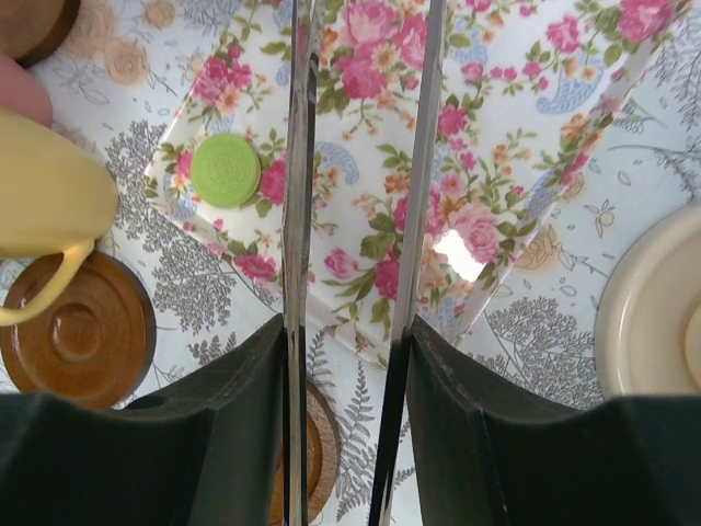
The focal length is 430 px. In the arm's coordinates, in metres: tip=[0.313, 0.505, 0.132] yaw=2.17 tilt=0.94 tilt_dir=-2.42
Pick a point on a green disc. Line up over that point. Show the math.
Green disc: pixel (225, 170)
Where the gripper would land: (380, 311)
Error right in the picture ≈ -0.091 m
Error up in the picture ≈ 0.084 m
Picture right, in the arm's axes = (cos(yaw), sin(yaw)) = (cos(2.17), sin(2.17)) = (-0.564, 0.826)
Picture up, in the arm's axes = (-sin(yaw), cos(yaw)) = (-0.826, -0.564)
Move = error right × picture right + error up × picture up = -0.091 × (-0.564, 0.826) + 0.084 × (-0.826, -0.564) = (-0.018, -0.123) m
New position = tip + move = (0.313, 0.505) + (-0.018, -0.123) = (0.295, 0.382) m
Length of the move = √((-0.018)² + (-0.123)²) = 0.124 m
Lined up already (within 0.02 m)? 0.124 ≥ 0.02, so no
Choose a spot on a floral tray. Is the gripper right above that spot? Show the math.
Floral tray: pixel (539, 71)
Where the gripper would land: (380, 311)
Error right in the picture ≈ 0.090 m
Error up in the picture ≈ 0.132 m
Picture right, in the arm's axes = (cos(yaw), sin(yaw)) = (cos(2.17), sin(2.17)) = (-0.564, 0.826)
Picture up, in the arm's axes = (-sin(yaw), cos(yaw)) = (-0.826, -0.564)
Move = error right × picture right + error up × picture up = 0.090 × (-0.564, 0.826) + 0.132 × (-0.826, -0.564) = (-0.160, 0.000) m
New position = tip + move = (0.313, 0.505) + (-0.160, 0.000) = (0.153, 0.505) m
Length of the move = √((-0.160)² + 0.000²) = 0.160 m
Lined up (within 0.02 m)? 0.160 ≥ 0.02, so no
